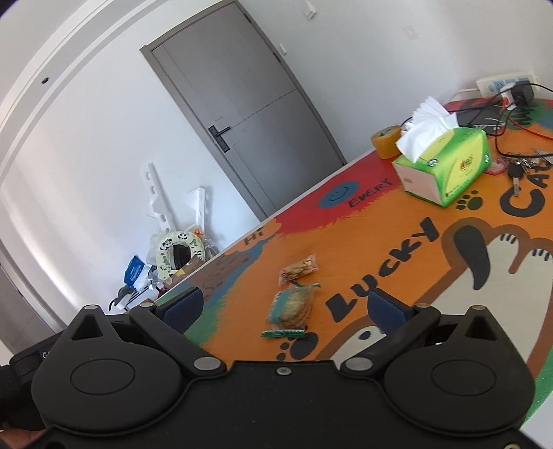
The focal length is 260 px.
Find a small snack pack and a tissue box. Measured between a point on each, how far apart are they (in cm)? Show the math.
Small snack pack: pixel (304, 267), depth ~ 34.4 cm
Tissue box: pixel (458, 156), depth ~ 26.0 cm
Offset in the image plane ~ 23.7 cm
Depth offset = 34.4 - 26.0 = 8.4 cm
Straight-line distance = sqrt(offset in the image plane**2 + depth offset**2) = sqrt(23.7**2 + 8.4**2) = 25.1 cm
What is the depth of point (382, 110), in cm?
105.5
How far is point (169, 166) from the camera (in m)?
1.732
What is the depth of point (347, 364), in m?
0.057
